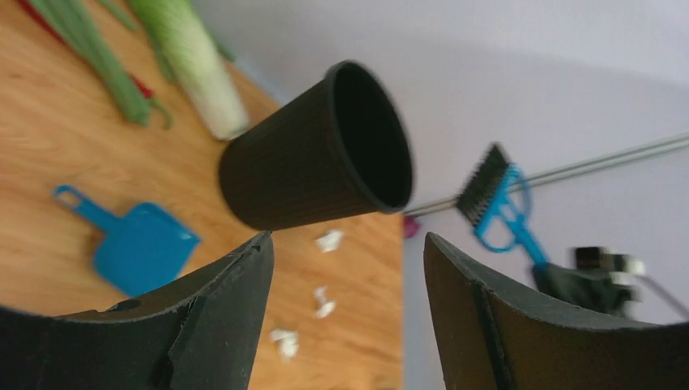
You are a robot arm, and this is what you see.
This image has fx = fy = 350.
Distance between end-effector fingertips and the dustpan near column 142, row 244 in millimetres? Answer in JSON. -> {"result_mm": 424}
